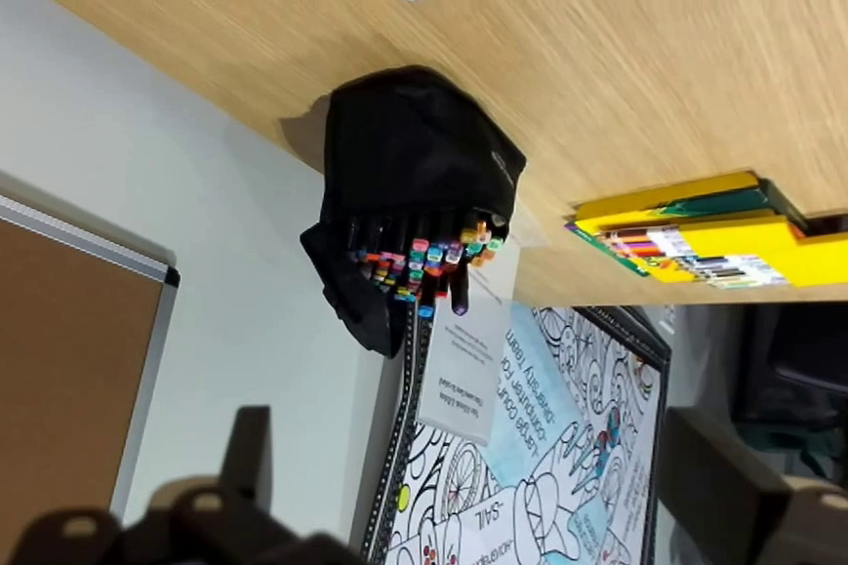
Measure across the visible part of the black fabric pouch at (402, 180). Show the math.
True span ≈ 21.1 cm
Edges: (318, 273), (475, 102)
Span in pixels = sqrt((475 - 318)^2 + (273 - 102)^2) = 232 px
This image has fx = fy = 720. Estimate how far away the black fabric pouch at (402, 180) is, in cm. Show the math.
Distance from the camera = focal length * true span / span in pixels = 720 * 21.1 / 232 = 65.5 cm
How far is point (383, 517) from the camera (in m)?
0.999
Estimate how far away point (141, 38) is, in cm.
64.9
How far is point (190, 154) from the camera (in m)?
0.773
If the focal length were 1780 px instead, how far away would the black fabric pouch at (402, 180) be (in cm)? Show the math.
Distance from the camera = focal length * true span / span in pixels = 1780 * 21.1 / 232 = 161.9 cm
